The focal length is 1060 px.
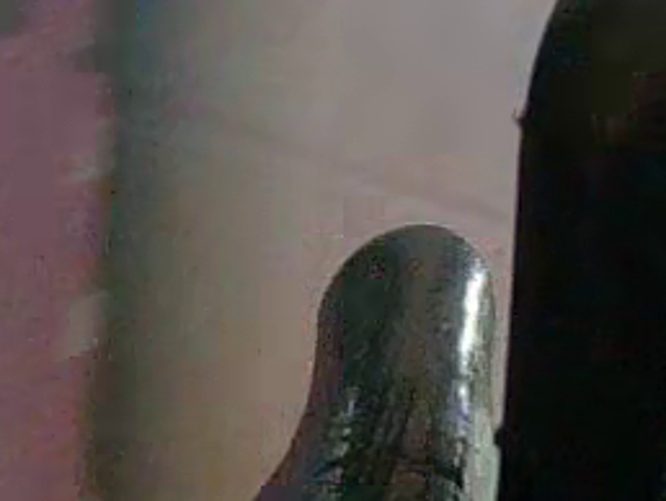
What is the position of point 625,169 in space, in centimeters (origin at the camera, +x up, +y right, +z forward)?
(0.5, 1.6, 5.8)

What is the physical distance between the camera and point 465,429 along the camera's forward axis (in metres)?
0.068

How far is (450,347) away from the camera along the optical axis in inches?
2.94

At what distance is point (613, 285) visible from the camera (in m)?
0.059

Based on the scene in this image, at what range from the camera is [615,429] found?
0.197ft

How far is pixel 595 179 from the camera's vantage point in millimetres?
59

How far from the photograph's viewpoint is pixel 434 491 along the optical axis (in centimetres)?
6.3

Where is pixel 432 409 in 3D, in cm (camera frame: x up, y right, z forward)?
(-1.0, 0.6, 6.8)

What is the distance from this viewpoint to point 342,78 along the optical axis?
2.105ft

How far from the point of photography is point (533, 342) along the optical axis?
0.062 metres

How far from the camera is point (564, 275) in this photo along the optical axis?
0.060m
